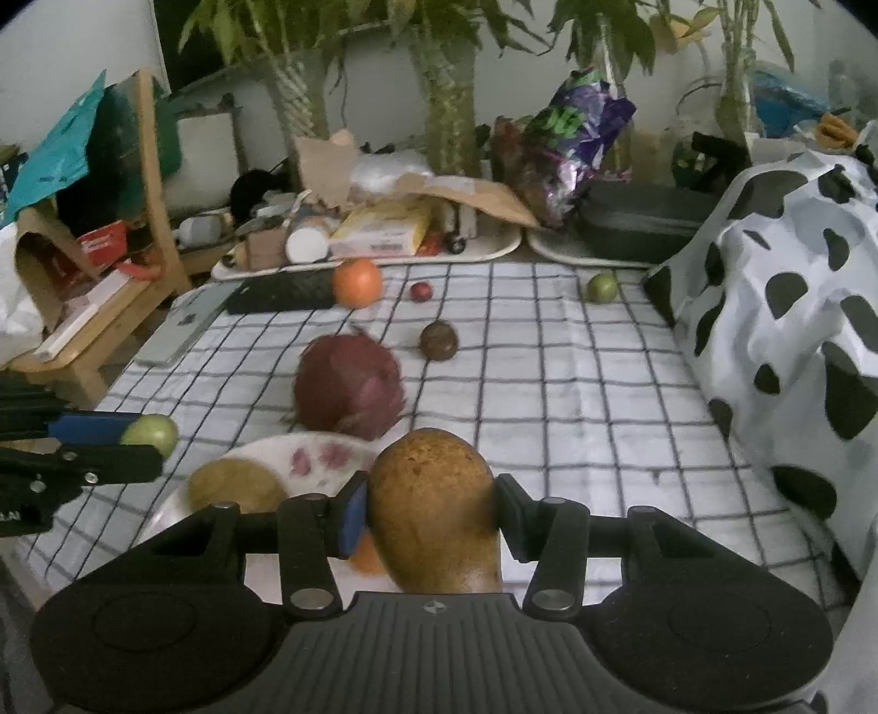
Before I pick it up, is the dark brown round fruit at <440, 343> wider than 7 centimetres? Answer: No
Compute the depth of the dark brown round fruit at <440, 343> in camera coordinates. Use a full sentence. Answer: From the viewpoint of this photo, the dark brown round fruit at <440, 343> is 32.8 centimetres away.
